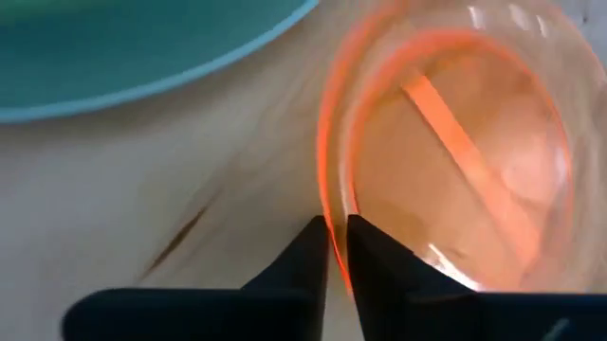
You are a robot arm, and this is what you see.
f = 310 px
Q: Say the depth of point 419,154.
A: 12.0 cm
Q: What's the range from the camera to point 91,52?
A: 8.1 cm
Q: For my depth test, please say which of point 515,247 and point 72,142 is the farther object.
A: Point 515,247
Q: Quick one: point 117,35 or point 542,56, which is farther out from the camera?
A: Point 542,56
